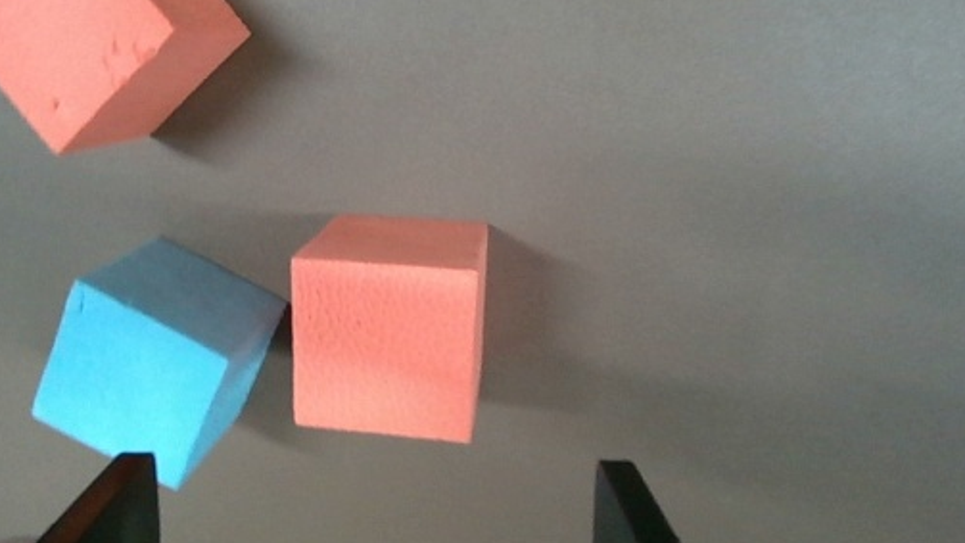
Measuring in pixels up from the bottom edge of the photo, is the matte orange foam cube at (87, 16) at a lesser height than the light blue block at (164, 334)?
No.
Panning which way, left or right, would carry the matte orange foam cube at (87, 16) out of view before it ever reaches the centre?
Right.
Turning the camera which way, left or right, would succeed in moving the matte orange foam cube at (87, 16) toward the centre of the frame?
Left.
